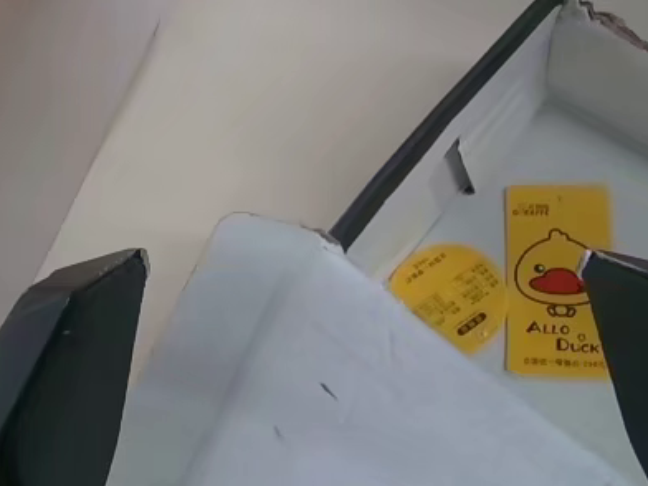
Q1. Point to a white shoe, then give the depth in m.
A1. not visible

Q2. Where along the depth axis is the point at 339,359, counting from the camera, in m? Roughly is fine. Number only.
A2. 0.20

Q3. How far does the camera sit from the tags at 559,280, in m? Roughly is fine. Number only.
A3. 0.24

